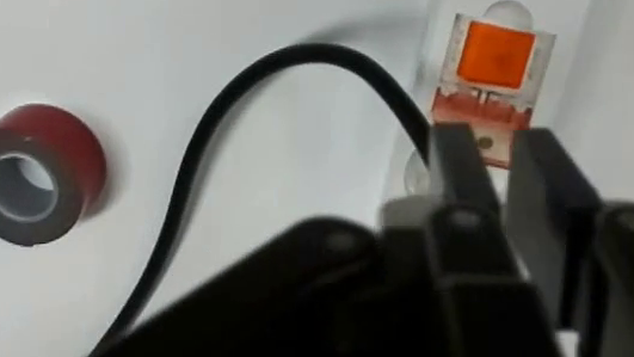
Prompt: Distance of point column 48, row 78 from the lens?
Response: 351 millimeters

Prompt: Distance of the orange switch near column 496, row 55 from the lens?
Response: 289 millimeters

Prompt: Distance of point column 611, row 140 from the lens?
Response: 330 millimeters

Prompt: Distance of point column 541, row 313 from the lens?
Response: 100 millimeters

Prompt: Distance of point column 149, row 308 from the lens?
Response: 394 millimeters

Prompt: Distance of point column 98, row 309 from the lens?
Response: 398 millimeters

